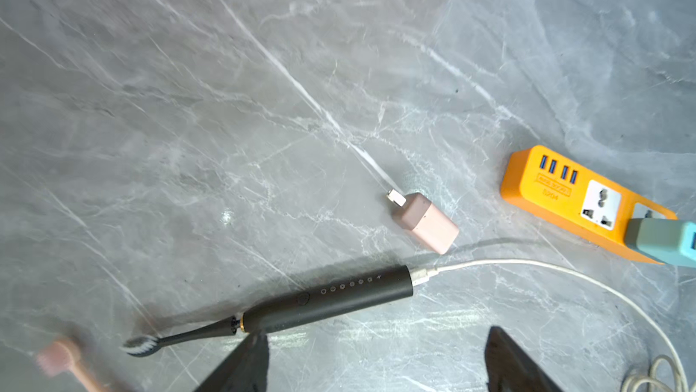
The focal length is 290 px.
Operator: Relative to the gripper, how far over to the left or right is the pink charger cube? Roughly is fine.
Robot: 4 centimetres right.
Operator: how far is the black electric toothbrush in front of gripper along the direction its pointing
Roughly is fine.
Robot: 10 centimetres.
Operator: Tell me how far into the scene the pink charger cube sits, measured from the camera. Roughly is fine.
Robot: 22 centimetres.
